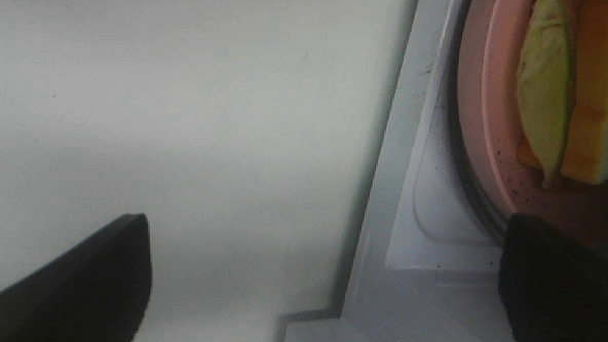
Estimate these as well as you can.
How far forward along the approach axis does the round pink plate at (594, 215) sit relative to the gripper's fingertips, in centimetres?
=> 16.2 centimetres
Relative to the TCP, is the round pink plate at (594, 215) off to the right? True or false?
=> True
